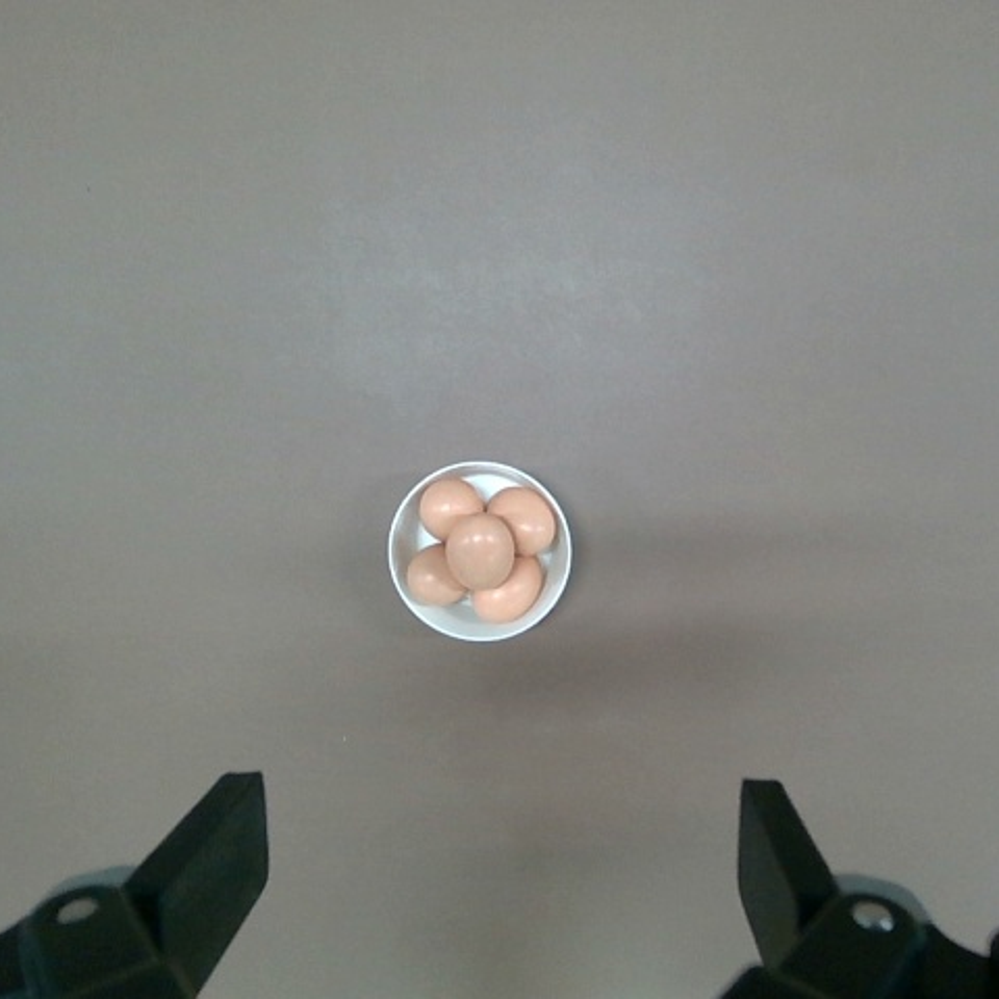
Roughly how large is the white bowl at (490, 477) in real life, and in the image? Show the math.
Real size ≈ 12.0 cm
Edge pixels: (388, 551), (571, 551)
Apparent size = 571 - 388 = 183 px
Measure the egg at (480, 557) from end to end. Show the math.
Real size ≈ 4.6 cm
Edge pixels: (476, 514), (484, 587)
Apparent size = sqrt((484 - 476)^2 + (587 - 514)^2) = 73 px
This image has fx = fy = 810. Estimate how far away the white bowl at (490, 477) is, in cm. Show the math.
Depth = focal length * real size / apparent size = 810 * 12.0 / 183 = 53.1 cm
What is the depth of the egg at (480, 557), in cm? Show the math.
Depth = focal length * real size / apparent size = 810 * 4.6 / 73 = 51.0 cm
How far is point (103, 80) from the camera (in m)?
0.525
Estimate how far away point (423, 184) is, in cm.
53.6
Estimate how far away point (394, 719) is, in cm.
58.7
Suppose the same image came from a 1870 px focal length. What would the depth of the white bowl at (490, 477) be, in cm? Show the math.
Depth = focal length * real size / apparent size = 1870 * 12.0 / 183 = 122.6 cm
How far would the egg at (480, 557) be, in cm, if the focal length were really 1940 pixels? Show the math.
Depth = focal length * real size / apparent size = 1940 * 4.6 / 73 = 122.2 cm
